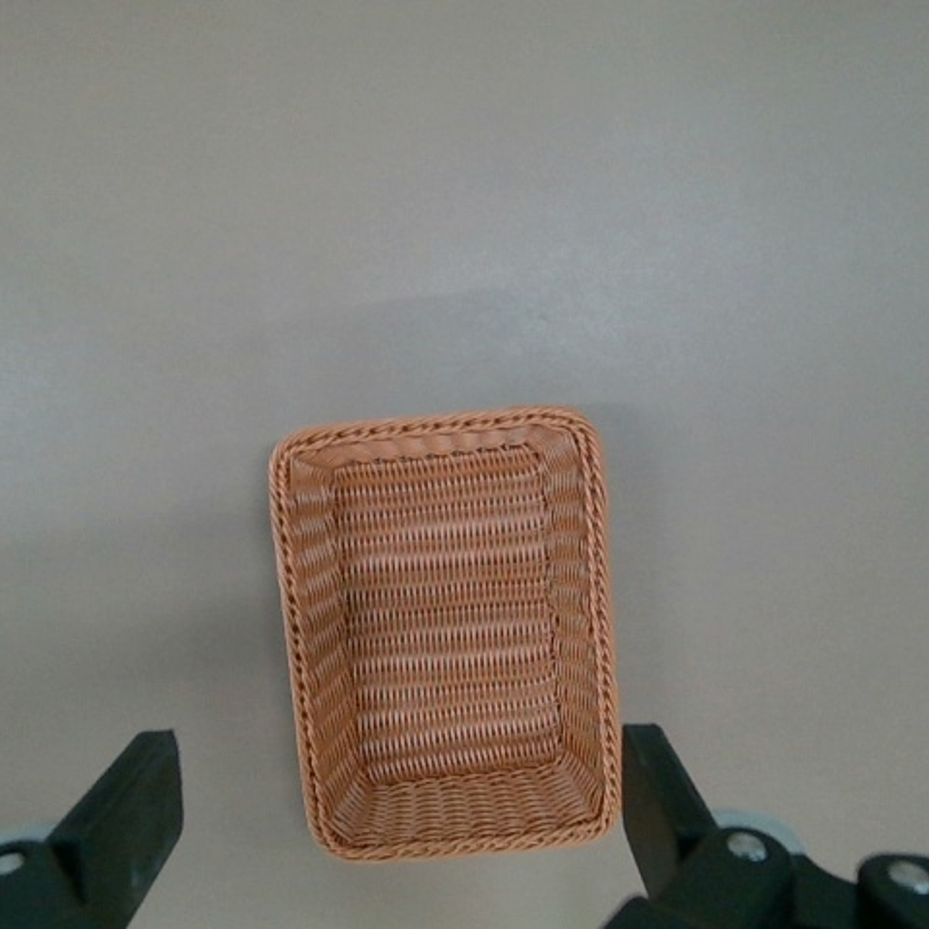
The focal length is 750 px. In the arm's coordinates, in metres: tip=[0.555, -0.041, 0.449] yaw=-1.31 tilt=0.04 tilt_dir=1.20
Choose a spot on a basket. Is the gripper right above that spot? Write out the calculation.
Basket: at (440, 540)
Spot straight below the gripper: (452, 491)
Error right in the picture ≈ -0.011 m
Error up in the picture ≈ -0.040 m
Picture right, in the arm's axes = (cos(yaw), sin(yaw)) = (cos(-1.31), sin(-1.31)) = (0.258, -0.966)
Picture up, in the arm's axes = (-sin(yaw), cos(yaw)) = (0.966, 0.258)
Move = error right × picture right + error up × picture up = -0.011 × (0.258, -0.966) + (-0.040) × (0.966, 0.258) = (-0.041, 0.000) m
New position = tip + move = (0.555, -0.041) + (-0.041, 0.000) = (0.514, -0.041) m
Length of the move = √((-0.041)² + 0.000²) = 0.041 m
Lined up (within 0.02 m)? 0.041 ≥ 0.02, so no
